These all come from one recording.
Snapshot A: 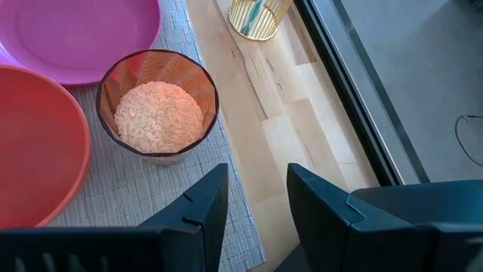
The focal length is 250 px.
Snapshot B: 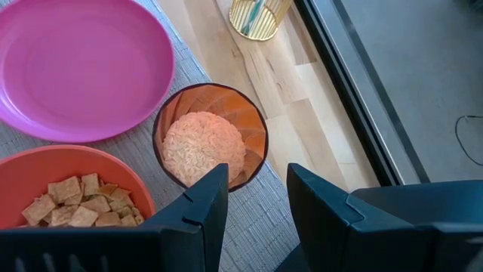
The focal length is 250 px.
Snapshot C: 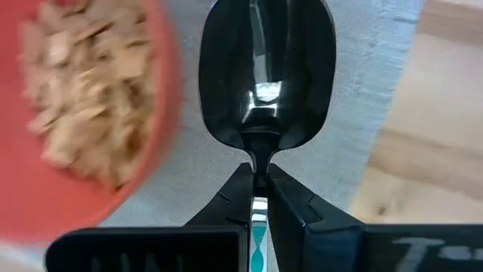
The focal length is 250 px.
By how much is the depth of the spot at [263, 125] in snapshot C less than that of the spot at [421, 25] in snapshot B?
1.801 m
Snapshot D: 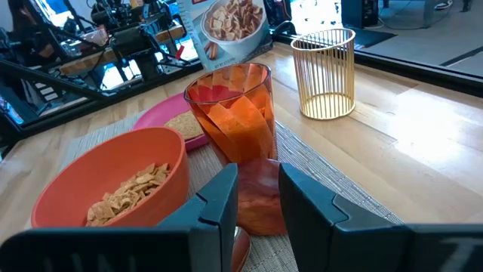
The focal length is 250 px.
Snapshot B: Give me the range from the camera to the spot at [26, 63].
0.274 m
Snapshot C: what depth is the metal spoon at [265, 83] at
0.090 m
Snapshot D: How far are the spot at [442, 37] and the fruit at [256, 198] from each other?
2.865 m
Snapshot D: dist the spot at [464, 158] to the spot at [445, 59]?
2.245 m
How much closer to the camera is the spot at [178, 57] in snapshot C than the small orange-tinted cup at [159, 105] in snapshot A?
0.055 m
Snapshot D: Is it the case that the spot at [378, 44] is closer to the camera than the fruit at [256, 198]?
no
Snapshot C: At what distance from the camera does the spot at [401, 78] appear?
0.144 m
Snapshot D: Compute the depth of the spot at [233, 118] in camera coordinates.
0.222 m
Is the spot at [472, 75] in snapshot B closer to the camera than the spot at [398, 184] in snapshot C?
no
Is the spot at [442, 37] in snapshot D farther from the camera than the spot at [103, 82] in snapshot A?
yes
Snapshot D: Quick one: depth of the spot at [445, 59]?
1.886 m
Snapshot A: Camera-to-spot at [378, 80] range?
1.605 m
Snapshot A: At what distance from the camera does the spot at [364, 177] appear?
0.348 m
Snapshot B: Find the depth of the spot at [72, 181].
0.228 m
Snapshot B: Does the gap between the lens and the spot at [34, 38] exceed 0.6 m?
no
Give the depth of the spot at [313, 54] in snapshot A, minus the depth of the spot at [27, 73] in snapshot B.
0.121 m
